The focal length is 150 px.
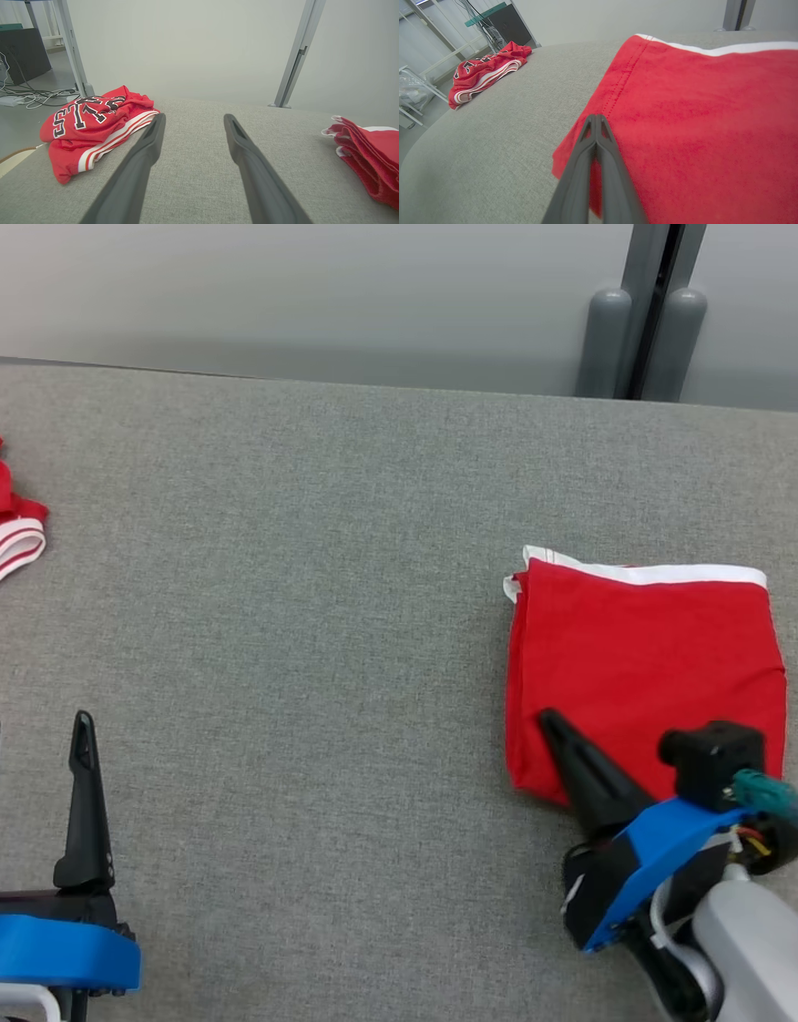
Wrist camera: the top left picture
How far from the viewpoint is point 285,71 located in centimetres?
63.1

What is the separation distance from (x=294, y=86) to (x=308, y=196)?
1.912ft

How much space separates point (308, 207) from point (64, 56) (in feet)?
9.688

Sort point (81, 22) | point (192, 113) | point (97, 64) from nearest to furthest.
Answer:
point (192, 113), point (81, 22), point (97, 64)

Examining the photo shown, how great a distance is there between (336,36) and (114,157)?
31.19 inches

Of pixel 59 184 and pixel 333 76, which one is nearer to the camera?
pixel 59 184

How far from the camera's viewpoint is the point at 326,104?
2.209 ft

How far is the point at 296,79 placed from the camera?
642mm

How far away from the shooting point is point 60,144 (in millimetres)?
209

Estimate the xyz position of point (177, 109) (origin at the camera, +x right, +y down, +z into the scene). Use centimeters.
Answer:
(-5.5, 0.2, 37.3)

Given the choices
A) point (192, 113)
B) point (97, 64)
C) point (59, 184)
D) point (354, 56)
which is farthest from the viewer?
point (97, 64)

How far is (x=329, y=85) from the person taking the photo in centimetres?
63.2

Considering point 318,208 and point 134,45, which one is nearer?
point 318,208

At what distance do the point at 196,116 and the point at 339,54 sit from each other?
25.17 inches

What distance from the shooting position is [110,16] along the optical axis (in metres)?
0.618

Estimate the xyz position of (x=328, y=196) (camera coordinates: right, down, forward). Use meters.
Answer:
(0.165, 0.113, 0.188)

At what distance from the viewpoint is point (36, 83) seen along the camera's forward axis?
1304mm

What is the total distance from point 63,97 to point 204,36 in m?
1.170

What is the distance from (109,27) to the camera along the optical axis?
640 mm

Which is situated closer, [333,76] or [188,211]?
[188,211]

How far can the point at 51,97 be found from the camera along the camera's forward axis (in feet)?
3.600

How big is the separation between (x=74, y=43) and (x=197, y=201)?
0.895 metres

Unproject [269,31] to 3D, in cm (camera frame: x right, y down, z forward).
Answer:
(26.1, -29.4, 56.8)
